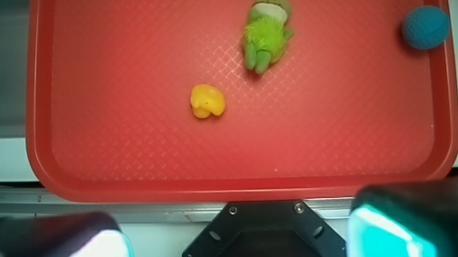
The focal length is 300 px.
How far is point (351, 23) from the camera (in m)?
0.293
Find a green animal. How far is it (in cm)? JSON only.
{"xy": [266, 34], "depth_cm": 25.5}
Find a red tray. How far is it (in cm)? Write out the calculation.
Location: (58, 165)
Endpoints: (28, 52), (452, 52)
Apparent span = 452 − 28 = 424 px
Actual span ≈ 40.5 cm
Depth = focal length × actual span ÷ apparent span = 300 × 40.5 ÷ 424 = 28.7 cm
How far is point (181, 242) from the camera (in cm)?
27.7
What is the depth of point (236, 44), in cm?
28.9
